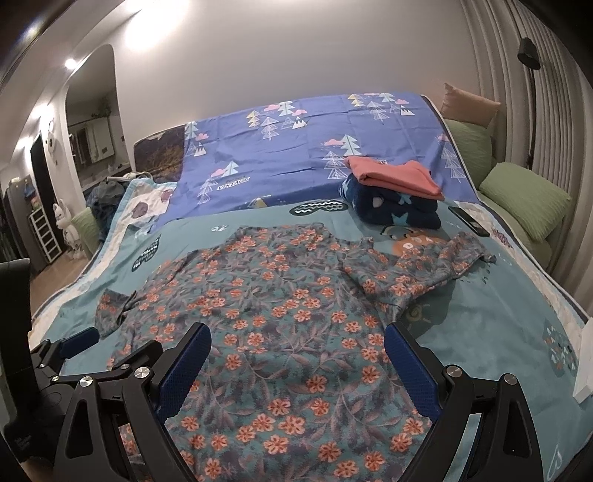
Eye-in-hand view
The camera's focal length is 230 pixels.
How far from the camera would you say the spot at pixel [426, 389] is?
Answer: 0.066 m
So is the navy star blanket @ [392, 207] further from the camera than 1 m, would you say? Yes or no?
Answer: No
Does the spot at pixel [375, 333] or the spot at pixel [366, 156] sit farther from the camera?
Answer: The spot at pixel [366, 156]
